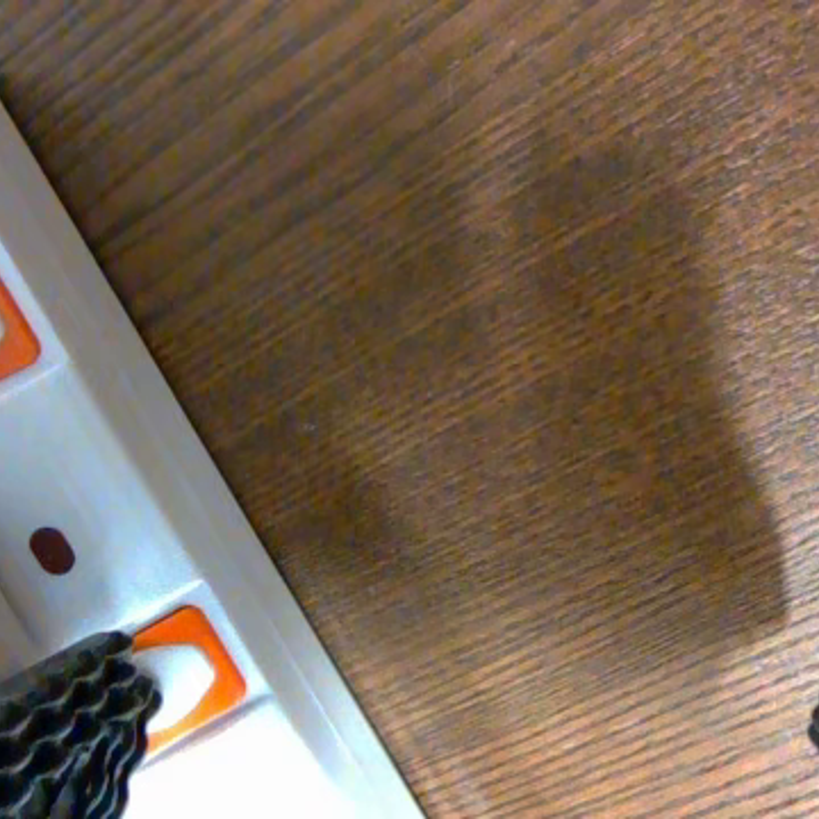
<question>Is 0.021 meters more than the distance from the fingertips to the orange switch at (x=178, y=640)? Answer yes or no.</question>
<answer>no</answer>
